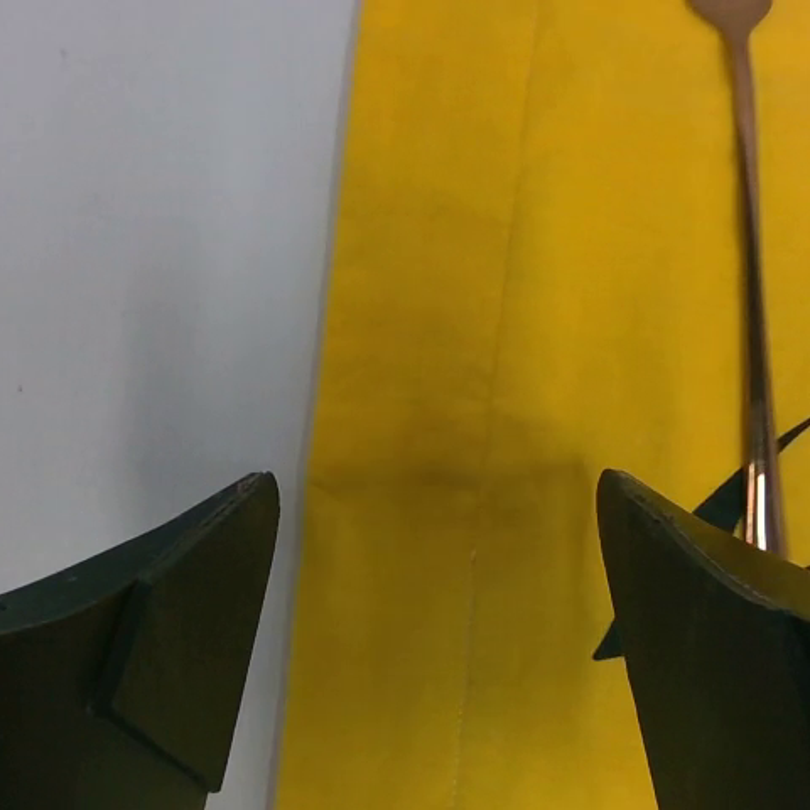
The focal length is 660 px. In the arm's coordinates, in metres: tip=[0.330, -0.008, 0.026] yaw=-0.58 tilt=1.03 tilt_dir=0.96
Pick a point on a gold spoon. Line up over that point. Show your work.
Gold spoon: at (761, 456)
Where the gripper would land: (433, 492)
Offset right in the image ≈ 0.081 m
Offset up in the image ≈ 0.008 m
Image right, in the arm's axes = (cos(yaw), sin(yaw)) = (cos(-0.58), sin(-0.58)) = (0.836, -0.548)
Image up, in the arm's axes = (-sin(yaw), cos(yaw)) = (0.548, 0.836)
Move = offset right × image right + offset up × image up = 0.081 × (0.836, -0.548) + 0.008 × (0.548, 0.836) = (0.072, -0.038) m
New position = tip + move = (0.330, -0.008) + (0.072, -0.038) = (0.402, -0.046) m
Length of the move = √(0.072² + (-0.038)²) = 0.081 m
Already lined up (within 0.02 m)? 0.081 ≥ 0.02, so no
